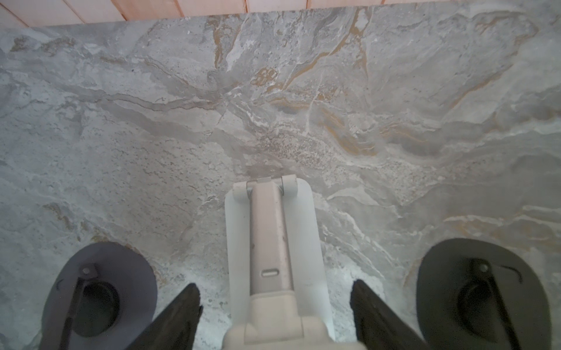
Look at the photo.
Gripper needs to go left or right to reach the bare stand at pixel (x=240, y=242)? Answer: Left for the bare stand at pixel (x=240, y=242).
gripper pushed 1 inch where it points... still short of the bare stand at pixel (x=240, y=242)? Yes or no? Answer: yes
